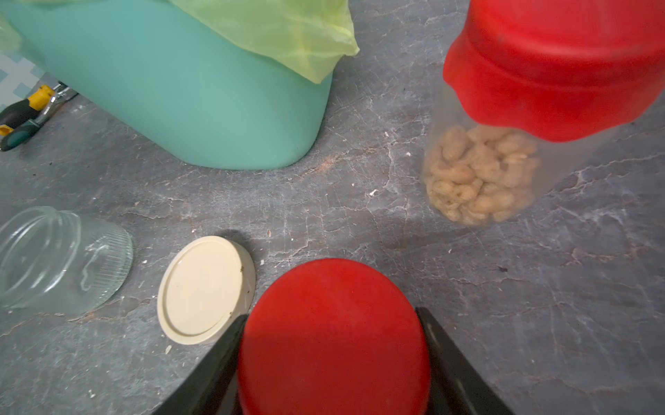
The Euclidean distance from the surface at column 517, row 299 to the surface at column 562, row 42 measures 14.5 centimetres.
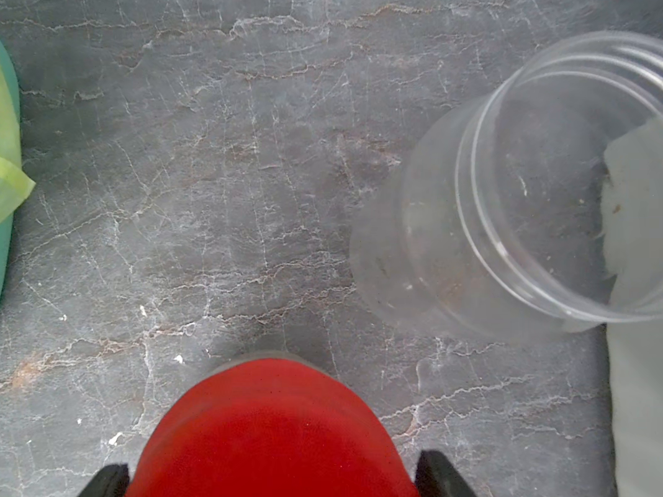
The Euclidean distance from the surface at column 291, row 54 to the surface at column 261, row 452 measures 21.3 centimetres.
